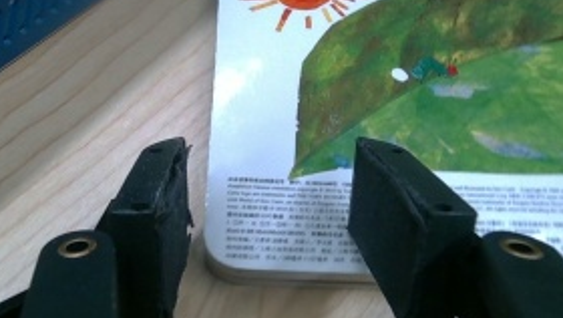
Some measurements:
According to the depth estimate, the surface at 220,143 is 0.12 meters from the camera.
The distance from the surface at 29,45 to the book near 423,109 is 0.13 meters.
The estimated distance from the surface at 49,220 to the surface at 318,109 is 0.08 meters.
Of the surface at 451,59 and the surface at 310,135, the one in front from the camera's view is the surface at 310,135.
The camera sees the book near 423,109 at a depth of 0.14 meters.
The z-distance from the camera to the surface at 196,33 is 0.16 meters.
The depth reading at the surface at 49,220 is 0.11 meters.
